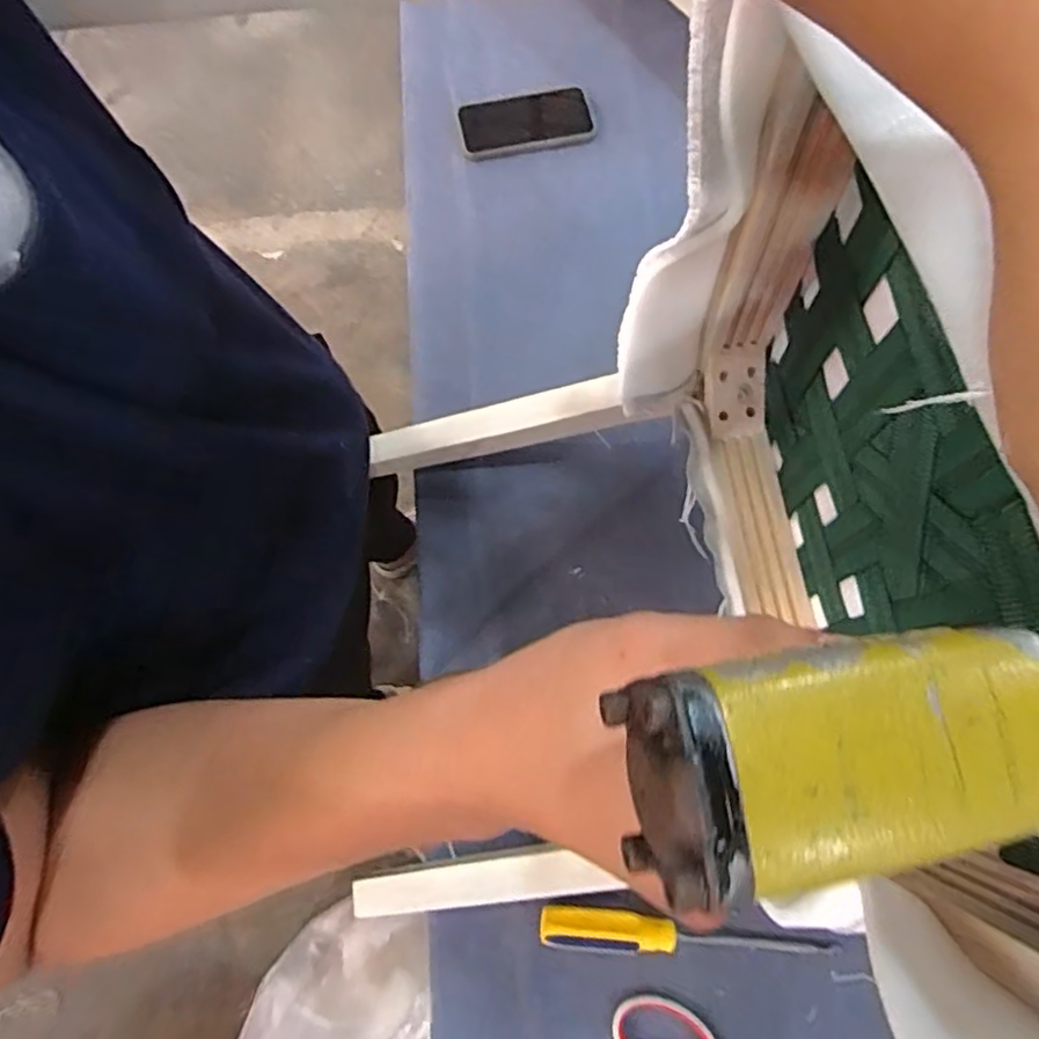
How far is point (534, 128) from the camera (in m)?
0.86
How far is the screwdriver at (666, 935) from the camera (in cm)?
59.2
